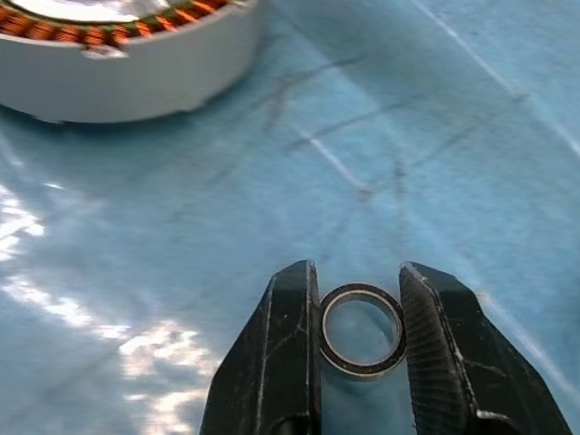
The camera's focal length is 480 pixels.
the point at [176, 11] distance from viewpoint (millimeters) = 120
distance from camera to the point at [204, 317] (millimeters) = 108
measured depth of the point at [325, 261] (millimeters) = 118
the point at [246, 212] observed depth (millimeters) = 122
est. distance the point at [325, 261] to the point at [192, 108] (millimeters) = 57
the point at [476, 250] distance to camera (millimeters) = 124
